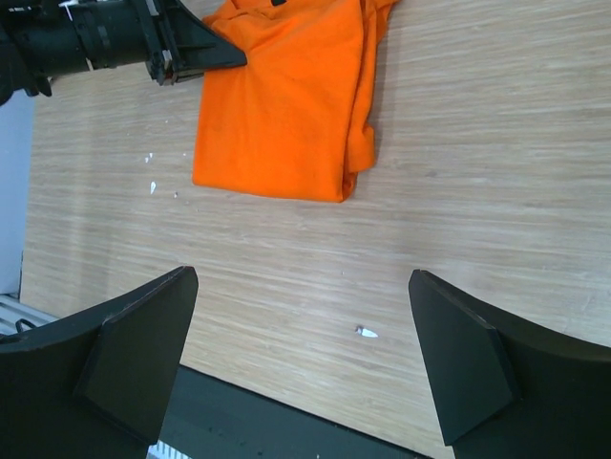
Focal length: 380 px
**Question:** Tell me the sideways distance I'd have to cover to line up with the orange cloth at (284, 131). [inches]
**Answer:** 0.8 in to the left, approximately.

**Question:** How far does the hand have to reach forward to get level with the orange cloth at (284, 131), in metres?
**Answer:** About 0.243 m, forward only.

